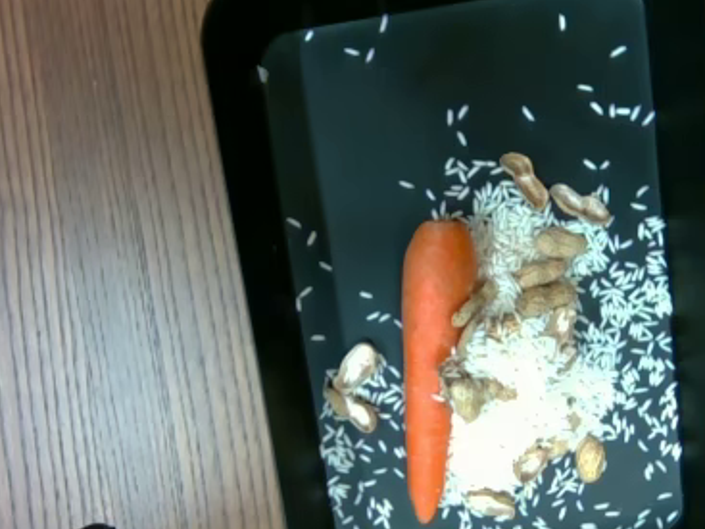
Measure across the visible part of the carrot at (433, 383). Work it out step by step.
Actual span: about 13.7 cm
Opposite edges: (427, 522), (442, 222)
Span in pixels = sqrt((442 - 427)^2 + (522 - 222)^2) = 300 px
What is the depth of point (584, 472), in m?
0.290
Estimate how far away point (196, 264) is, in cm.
28.8
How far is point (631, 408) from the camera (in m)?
0.286
